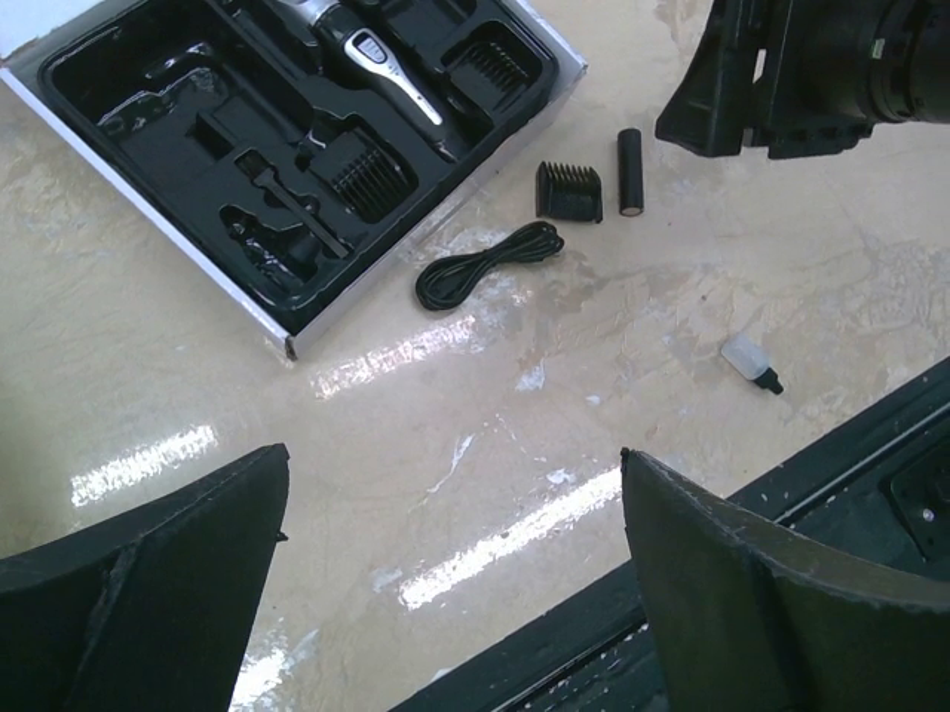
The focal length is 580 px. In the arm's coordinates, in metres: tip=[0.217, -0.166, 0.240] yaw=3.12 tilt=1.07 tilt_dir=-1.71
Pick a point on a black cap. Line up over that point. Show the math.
Black cap: at (766, 381)
Where the gripper would land: (389, 474)
Offset right in the picture ≈ 0.277 m
Offset up in the picture ≈ 0.069 m
Picture right, in the arm's axes = (cos(yaw), sin(yaw)) = (cos(3.12), sin(3.12)) = (-1.000, 0.022)
Picture up, in the arm's axes = (-sin(yaw), cos(yaw)) = (-0.022, -1.000)
Move = offset right × picture right + offset up × picture up = 0.277 × (-1.000, 0.022) + 0.069 × (-0.022, -1.000) = (-0.279, -0.063) m
Goal = tip + move = (0.217, -0.166) + (-0.279, -0.063) = (-0.062, -0.229) m
Distance to move = √((-0.279)² + (-0.063)²) = 0.286 m
Lined up already (within 0.02 m)? 0.286 ≥ 0.02, so no
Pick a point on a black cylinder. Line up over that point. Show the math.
Black cylinder: at (628, 140)
Where the gripper would land: (389, 474)
Offset right in the picture ≈ 0.171 m
Offset up in the picture ≈ 0.253 m
Picture right, in the arm's axes = (cos(yaw), sin(yaw)) = (cos(3.12), sin(3.12)) = (-1.000, 0.022)
Picture up, in the arm's axes = (-sin(yaw), cos(yaw)) = (-0.022, -1.000)
Move = offset right × picture right + offset up × picture up = 0.171 × (-1.000, 0.022) + 0.253 × (-0.022, -1.000) = (-0.177, -0.249) m
Goal = tip + move = (0.217, -0.166) + (-0.177, -0.249) = (0.040, -0.415) m
Distance to move = √((-0.177)² + (-0.249)²) = 0.305 m
Lined up already (within 0.02 m)? 0.305 ≥ 0.02, so no
